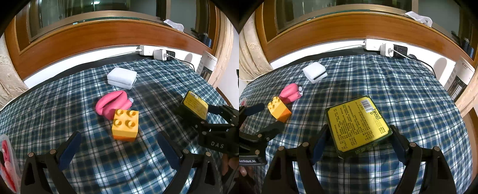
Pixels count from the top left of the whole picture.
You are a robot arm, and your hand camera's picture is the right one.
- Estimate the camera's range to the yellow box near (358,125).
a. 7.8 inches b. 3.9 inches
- b
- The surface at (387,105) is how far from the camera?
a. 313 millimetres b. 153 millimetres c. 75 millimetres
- b
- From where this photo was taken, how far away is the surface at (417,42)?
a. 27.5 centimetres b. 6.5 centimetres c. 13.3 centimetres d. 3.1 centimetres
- a
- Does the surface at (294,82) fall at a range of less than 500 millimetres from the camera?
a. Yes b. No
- a
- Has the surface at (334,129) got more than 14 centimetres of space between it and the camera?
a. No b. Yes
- a
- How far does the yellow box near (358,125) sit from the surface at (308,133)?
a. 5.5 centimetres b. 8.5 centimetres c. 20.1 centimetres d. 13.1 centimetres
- b
